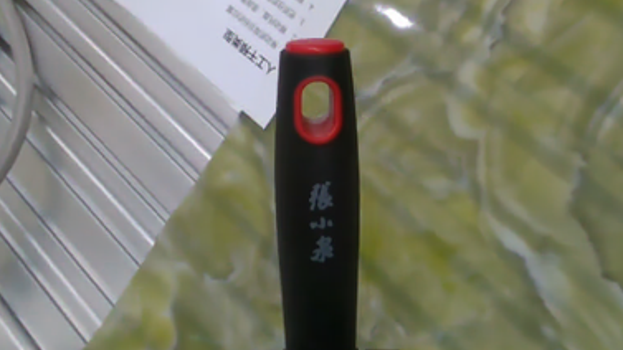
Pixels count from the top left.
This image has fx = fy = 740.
point (156, 274) z distance from camera: 0.543 m.
dist point (473, 131) to point (133, 279): 0.277 m.
point (440, 256) depth value: 0.433 m.
Euclidean point (266, 220)–point (156, 274): 0.103 m.
